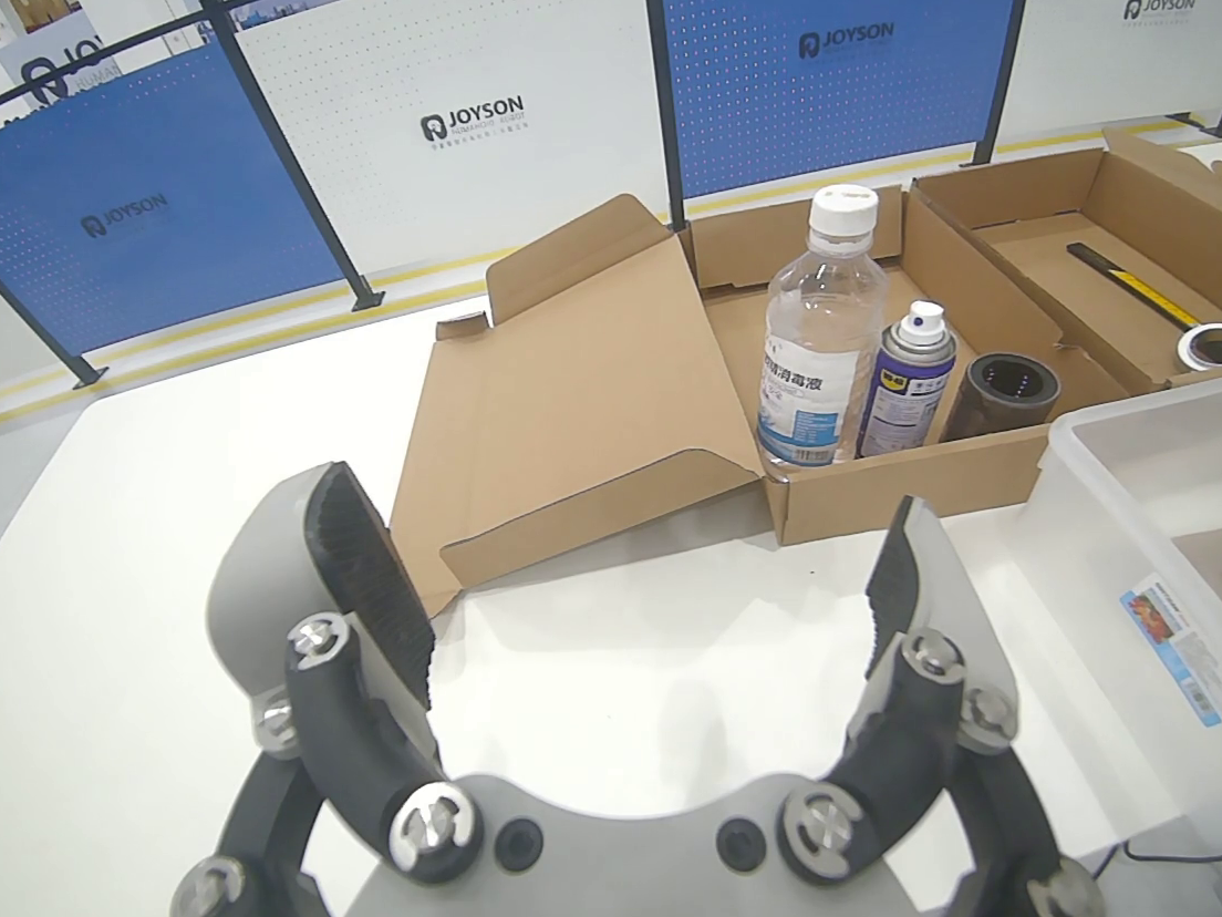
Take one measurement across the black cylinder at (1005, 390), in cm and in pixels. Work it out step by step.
True span ≈ 5.5 cm
Opposite edges: (957, 399), (1057, 381)
Apparent span = sqrt((1057 - 957)^2 + (399 - 381)^2) = 102 px
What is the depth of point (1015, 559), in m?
0.306
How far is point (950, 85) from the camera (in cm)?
212.6
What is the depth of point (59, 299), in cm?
221.6
